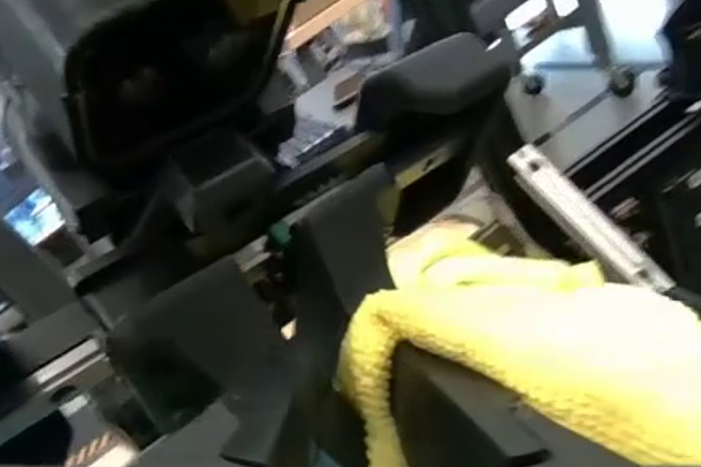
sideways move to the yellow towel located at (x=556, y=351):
right by 2.5 centimetres
